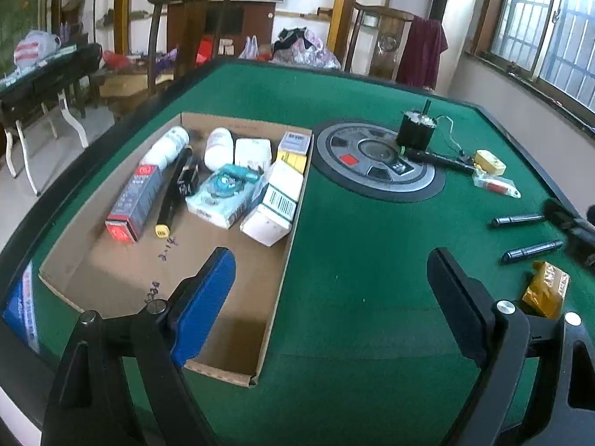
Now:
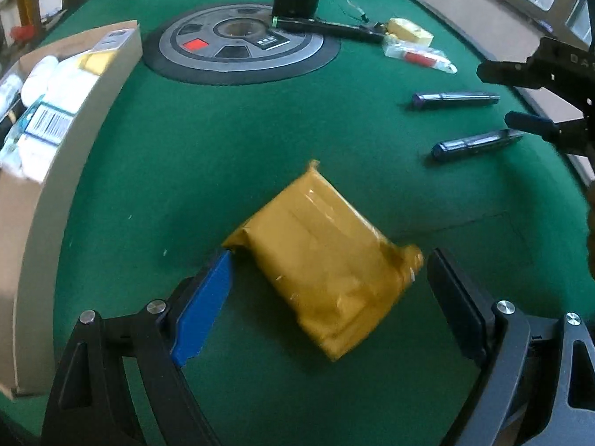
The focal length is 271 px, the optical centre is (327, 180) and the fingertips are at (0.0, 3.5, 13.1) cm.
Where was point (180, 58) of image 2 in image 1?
[341, 169]
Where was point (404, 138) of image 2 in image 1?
[487, 248]
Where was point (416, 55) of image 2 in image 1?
[494, 185]
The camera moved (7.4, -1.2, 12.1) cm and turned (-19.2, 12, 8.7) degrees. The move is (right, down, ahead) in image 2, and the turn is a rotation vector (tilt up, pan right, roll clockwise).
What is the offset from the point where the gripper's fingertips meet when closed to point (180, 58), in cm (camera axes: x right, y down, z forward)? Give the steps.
In image 1: (341, 169)
Lens distortion: too large to triangulate
Depth by eye ≈ 21.3 cm
Right of the camera ≈ -14.2 cm
Down from the camera ≈ -11.7 cm
From the fingertips = (right, down, depth) - fingertips = (-14.2, -11.7, 21.3) - (0.0, 3.5, 13.1) = (-14.2, -15.2, 8.2) cm
Is that point where the fingertips would close? no
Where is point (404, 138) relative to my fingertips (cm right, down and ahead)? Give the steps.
In image 1: (487, 248)
Lens distortion: too large to triangulate
Depth by eye ≈ 20.6 cm
Right of the camera ≈ 6.1 cm
Down from the camera ≈ -3.3 cm
From the fingertips = (right, down, depth) - fingertips = (6.1, -3.3, 20.6) - (0.0, 3.5, 13.1) = (6.1, -6.8, 7.5) cm
Is that point where the fingertips would close? no
